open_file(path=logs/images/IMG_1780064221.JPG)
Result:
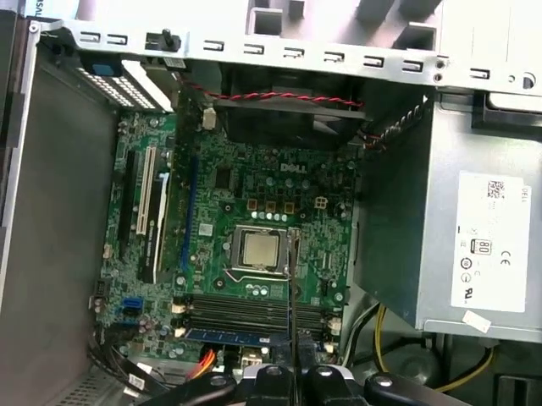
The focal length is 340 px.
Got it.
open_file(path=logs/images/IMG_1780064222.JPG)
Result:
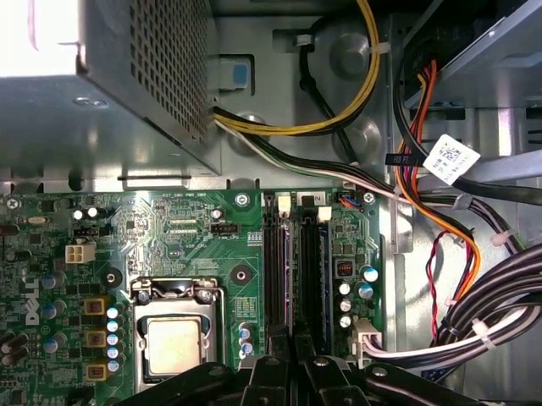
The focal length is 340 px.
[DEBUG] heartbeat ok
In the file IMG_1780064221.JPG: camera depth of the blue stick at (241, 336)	315 millimetres.
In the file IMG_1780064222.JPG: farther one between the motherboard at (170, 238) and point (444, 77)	The motherboard at (170, 238).
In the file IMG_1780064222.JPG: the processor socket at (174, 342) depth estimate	185 millimetres.
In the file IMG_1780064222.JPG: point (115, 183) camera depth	199 millimetres.
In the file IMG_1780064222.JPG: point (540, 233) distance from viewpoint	208 millimetres.
